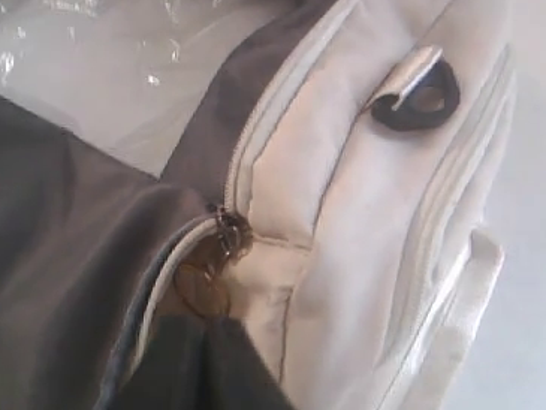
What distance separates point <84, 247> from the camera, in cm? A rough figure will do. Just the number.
34
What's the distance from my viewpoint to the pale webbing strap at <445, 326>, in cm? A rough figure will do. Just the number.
43
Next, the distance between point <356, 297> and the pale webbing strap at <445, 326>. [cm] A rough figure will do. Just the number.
17
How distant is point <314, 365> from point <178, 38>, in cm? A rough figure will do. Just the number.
28
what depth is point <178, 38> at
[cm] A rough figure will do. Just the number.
48
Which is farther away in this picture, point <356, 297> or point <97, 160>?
point <97, 160>
